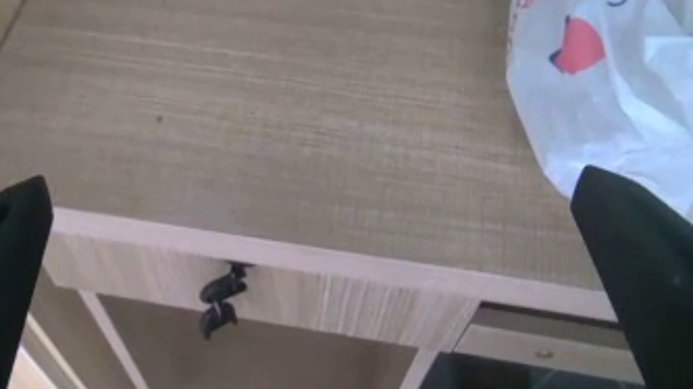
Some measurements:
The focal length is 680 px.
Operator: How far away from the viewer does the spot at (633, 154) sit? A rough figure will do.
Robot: ~12 inches.
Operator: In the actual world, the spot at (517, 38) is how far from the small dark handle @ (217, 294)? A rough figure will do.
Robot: ~8 inches.
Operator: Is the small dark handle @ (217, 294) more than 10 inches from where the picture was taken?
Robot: Yes.
